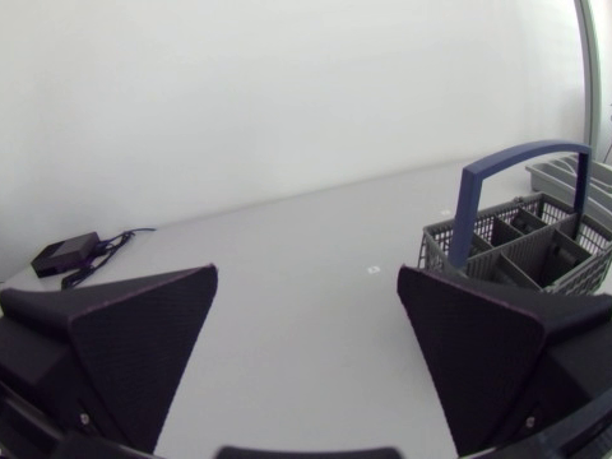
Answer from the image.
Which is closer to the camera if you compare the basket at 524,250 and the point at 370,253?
the basket at 524,250
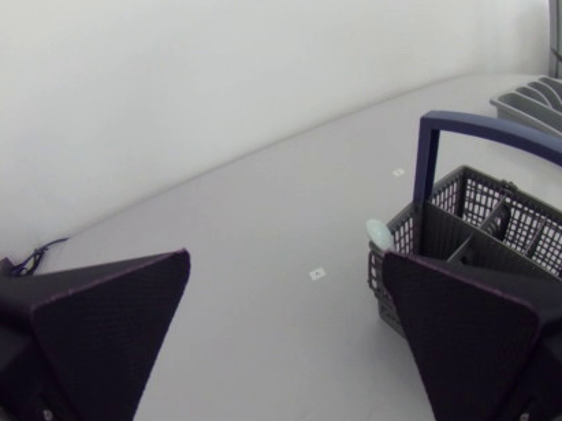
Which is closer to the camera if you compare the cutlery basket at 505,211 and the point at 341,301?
the cutlery basket at 505,211
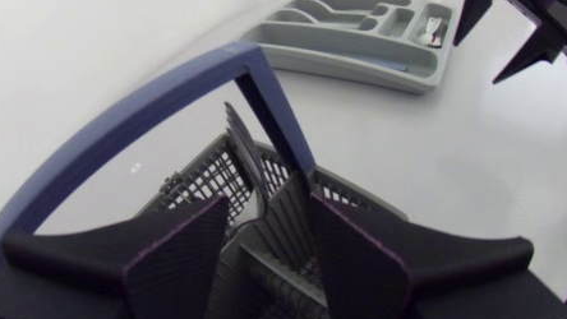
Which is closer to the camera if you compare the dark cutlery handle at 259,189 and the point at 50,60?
the dark cutlery handle at 259,189
